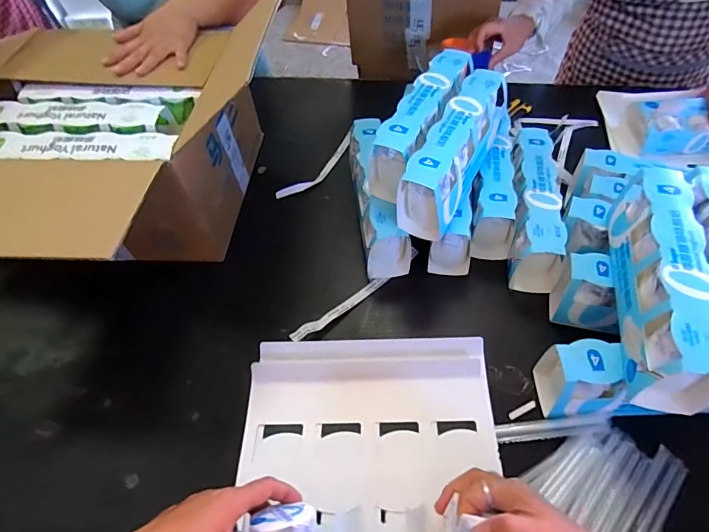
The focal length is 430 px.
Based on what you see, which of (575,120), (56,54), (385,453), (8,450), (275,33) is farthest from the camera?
(275,33)

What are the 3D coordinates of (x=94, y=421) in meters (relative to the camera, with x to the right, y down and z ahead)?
(-0.320, 0.193, 0.558)

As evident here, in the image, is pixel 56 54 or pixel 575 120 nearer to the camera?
pixel 56 54

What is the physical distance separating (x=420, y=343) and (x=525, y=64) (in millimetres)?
2333

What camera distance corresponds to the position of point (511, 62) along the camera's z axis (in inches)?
92.25

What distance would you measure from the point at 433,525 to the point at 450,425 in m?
0.100

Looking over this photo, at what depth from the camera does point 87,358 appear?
63.0 cm

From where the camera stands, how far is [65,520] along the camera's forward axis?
0.498 metres

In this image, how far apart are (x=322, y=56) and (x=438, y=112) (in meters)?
2.046

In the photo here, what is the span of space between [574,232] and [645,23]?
1.876ft

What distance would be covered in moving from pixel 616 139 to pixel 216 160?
748 mm

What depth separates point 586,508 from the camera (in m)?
0.457

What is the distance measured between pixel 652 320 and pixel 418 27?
776 millimetres

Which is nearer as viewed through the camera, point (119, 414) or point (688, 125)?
point (119, 414)

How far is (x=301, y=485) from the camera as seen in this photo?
0.452 metres

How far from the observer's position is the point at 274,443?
1.568 feet

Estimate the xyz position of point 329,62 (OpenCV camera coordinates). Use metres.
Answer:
(-0.131, -1.108, 2.377)

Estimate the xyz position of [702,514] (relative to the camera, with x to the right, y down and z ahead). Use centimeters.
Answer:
(37.8, 27.0, 44.6)

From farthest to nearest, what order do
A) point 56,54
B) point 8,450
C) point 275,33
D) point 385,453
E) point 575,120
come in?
1. point 275,33
2. point 575,120
3. point 56,54
4. point 8,450
5. point 385,453

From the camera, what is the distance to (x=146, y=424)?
0.552 meters

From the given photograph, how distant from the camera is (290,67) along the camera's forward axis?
230.8 centimetres

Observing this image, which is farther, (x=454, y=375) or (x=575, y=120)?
(x=575, y=120)

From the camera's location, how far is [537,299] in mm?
632
